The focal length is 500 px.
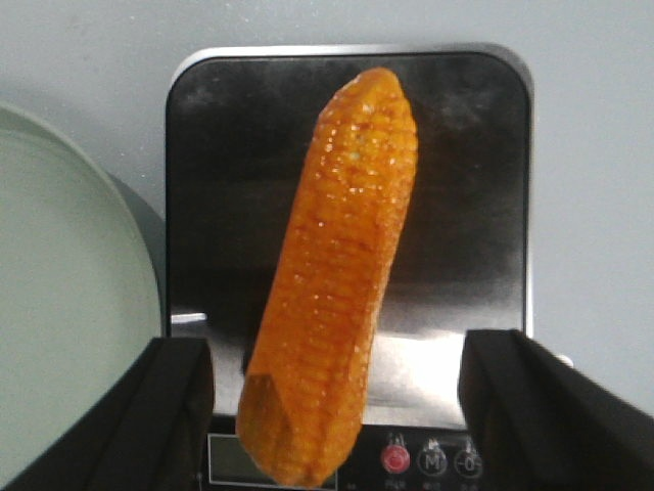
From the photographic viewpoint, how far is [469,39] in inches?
8.66

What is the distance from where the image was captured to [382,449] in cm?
20.6

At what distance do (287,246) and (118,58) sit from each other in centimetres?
14.2

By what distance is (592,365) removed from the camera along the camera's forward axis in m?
0.22

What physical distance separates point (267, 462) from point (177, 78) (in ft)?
0.47

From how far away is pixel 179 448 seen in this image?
8.4 cm

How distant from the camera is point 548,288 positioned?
220 millimetres

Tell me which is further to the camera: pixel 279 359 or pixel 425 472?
pixel 425 472

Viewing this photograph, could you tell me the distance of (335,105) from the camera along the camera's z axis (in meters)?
0.16

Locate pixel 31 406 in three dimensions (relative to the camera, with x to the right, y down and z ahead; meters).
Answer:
(-0.138, 0.081, 0.239)

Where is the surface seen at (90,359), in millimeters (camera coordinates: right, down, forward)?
(-108, 58, 235)

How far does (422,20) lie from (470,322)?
131 mm

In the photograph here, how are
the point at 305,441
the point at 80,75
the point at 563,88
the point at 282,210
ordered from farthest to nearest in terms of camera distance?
1. the point at 80,75
2. the point at 563,88
3. the point at 282,210
4. the point at 305,441

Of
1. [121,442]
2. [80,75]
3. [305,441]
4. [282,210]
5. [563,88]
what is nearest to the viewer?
[121,442]

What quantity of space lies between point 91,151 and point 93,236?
0.132 ft

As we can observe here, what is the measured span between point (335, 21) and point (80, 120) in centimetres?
12.7

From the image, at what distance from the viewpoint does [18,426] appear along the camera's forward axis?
0.24m

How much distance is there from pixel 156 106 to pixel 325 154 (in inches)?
4.53

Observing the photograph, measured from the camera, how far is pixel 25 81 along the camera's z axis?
0.24 meters

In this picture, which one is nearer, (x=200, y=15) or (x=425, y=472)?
(x=425, y=472)

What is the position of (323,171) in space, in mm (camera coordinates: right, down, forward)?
(0, -19, 156)

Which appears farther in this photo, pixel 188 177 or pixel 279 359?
pixel 188 177

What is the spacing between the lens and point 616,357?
21.8 centimetres
